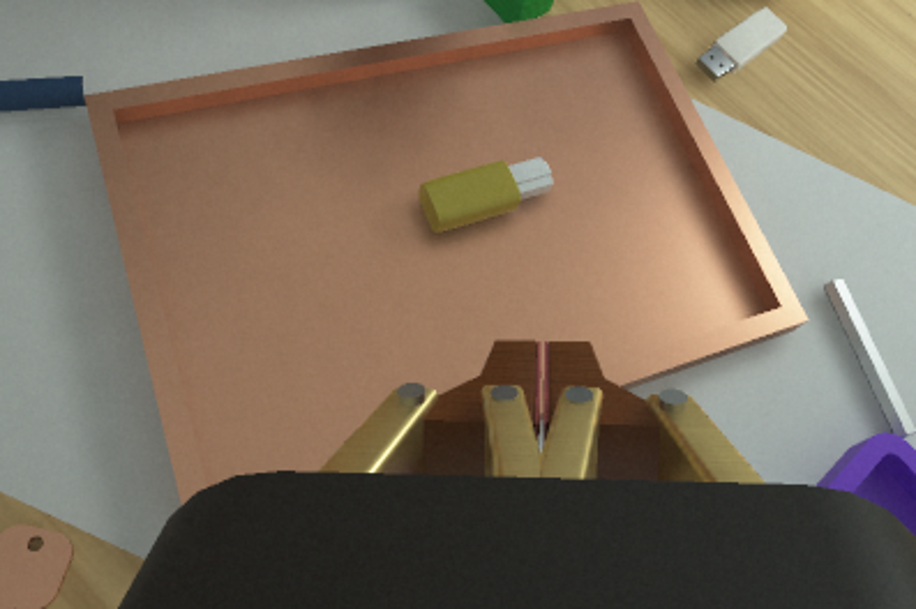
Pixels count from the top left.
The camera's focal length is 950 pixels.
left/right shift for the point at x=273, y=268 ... left by 9.1 cm
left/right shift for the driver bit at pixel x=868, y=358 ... right by 12.0 cm
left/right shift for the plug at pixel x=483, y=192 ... left by 2.2 cm
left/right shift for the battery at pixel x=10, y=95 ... left by 17.8 cm
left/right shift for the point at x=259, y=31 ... left by 11.1 cm
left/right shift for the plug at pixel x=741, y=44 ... right by 8.4 cm
